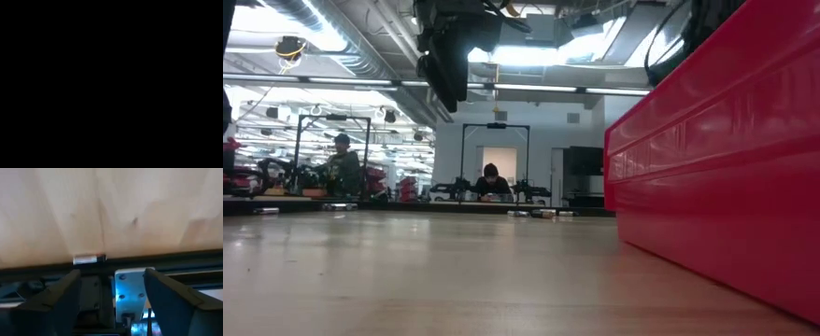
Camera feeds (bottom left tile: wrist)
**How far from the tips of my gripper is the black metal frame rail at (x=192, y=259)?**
Roughly 5.5 inches

